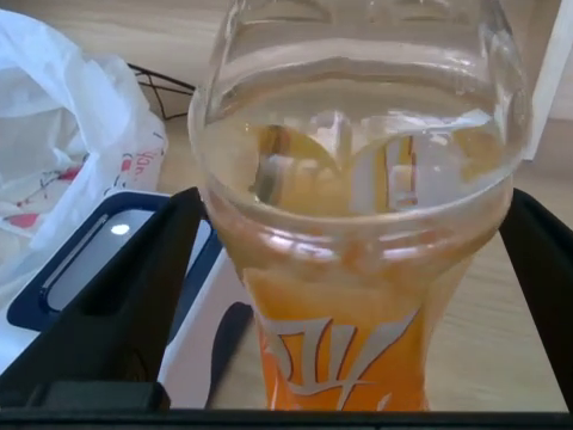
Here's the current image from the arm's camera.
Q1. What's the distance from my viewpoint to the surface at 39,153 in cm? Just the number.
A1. 44.7

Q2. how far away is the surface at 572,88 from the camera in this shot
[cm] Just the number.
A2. 37.9

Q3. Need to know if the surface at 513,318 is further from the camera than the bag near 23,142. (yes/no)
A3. no

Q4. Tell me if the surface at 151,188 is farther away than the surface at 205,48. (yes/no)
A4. no

